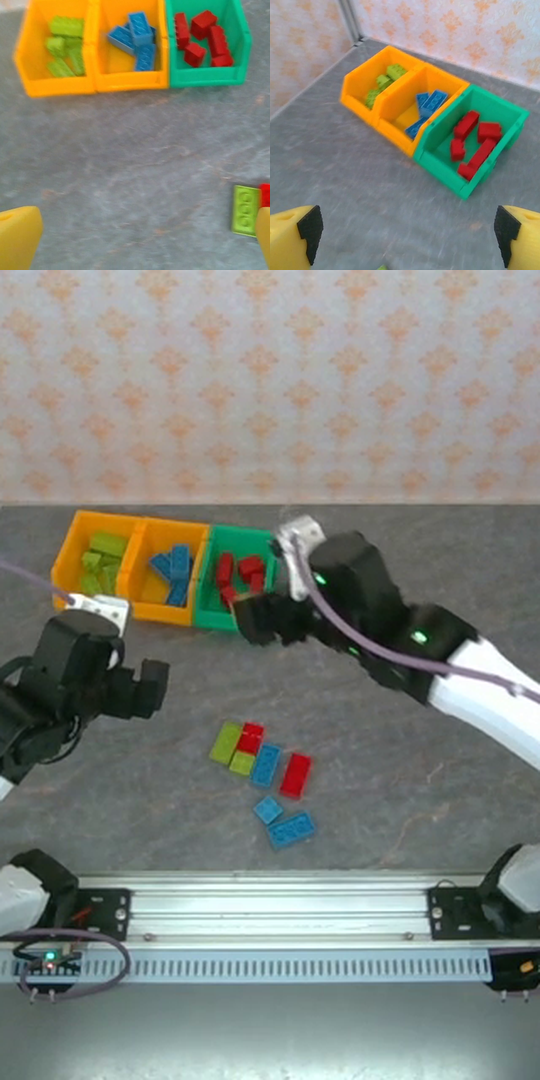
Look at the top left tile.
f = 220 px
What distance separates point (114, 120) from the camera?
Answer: 38.2 cm
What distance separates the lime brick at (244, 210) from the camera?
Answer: 29.7 cm
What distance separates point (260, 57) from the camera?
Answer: 39.3 cm
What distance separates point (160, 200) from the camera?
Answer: 32.5 cm
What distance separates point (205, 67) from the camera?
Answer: 39.5 cm
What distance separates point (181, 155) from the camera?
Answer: 34.5 cm
